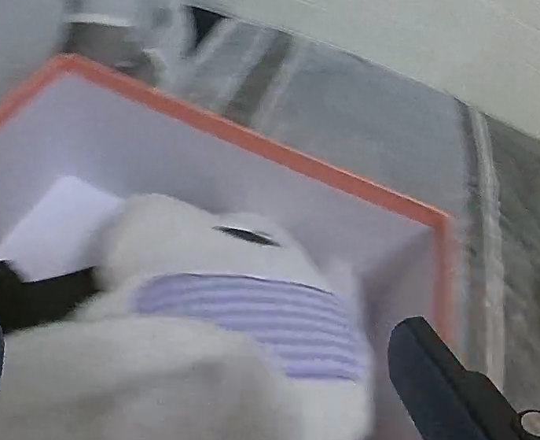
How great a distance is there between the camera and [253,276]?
0.805 ft

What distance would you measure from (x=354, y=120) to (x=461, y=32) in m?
0.265

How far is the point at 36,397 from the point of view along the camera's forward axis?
0.160 meters

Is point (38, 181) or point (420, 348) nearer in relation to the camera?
point (420, 348)

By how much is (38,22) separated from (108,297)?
0.633 feet

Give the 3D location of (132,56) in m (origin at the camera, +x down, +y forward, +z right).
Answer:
(-0.158, 0.436, -0.130)

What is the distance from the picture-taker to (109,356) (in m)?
0.163

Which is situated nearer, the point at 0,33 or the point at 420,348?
the point at 420,348

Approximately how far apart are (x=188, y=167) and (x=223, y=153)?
1.39 inches

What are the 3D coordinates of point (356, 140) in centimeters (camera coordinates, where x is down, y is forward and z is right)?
(-8.9, 54.9, 10.1)

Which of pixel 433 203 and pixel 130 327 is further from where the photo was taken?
pixel 433 203

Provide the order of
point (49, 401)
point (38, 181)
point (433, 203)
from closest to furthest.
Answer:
1. point (49, 401)
2. point (38, 181)
3. point (433, 203)

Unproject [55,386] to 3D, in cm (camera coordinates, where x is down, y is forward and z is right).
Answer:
(6.3, 16.0, -7.7)

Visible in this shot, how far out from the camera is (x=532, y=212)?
0.566 m

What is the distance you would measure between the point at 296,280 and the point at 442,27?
1.865 ft

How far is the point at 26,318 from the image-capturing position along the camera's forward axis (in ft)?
0.890

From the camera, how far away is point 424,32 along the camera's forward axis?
671 millimetres

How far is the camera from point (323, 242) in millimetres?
370

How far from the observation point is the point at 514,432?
72mm

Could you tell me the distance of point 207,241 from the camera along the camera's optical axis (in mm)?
260

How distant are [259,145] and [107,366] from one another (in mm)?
200

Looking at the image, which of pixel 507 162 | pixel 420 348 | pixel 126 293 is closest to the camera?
pixel 420 348
